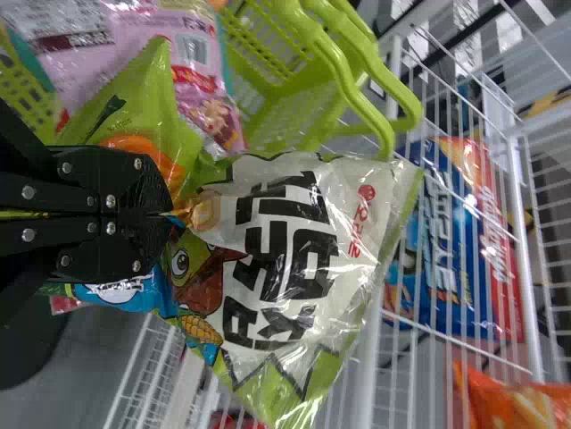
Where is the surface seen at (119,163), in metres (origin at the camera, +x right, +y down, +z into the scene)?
(-0.066, -0.019, 0.136)

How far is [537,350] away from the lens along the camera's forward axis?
39.2cm

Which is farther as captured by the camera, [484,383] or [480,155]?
[480,155]

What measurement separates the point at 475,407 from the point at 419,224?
21.9 cm

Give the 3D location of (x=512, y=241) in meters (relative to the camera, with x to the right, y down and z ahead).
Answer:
(0.292, 0.038, 0.456)

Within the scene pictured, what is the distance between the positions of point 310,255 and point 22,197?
130 mm

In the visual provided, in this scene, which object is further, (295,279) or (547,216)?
(547,216)

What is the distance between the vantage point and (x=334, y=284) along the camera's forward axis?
0.656 feet

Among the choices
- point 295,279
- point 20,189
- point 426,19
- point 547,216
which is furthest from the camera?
point 547,216

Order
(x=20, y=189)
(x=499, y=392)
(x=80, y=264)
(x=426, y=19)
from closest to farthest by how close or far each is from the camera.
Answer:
(x=20, y=189)
(x=80, y=264)
(x=499, y=392)
(x=426, y=19)

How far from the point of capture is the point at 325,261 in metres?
0.20

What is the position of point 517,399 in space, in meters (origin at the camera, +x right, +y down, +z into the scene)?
(0.186, 0.153, 0.286)

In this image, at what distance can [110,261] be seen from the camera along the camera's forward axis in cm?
13.4

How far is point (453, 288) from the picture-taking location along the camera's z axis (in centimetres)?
42.4

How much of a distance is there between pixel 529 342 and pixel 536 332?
1.6cm

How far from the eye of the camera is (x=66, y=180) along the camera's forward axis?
0.11 m

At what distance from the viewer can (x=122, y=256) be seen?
14.2 centimetres

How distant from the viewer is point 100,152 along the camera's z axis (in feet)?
0.41

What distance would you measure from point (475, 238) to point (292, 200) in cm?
34.9

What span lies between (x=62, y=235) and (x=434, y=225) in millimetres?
426

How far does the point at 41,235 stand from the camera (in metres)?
0.10

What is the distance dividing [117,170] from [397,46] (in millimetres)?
392

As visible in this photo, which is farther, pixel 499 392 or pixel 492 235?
pixel 492 235
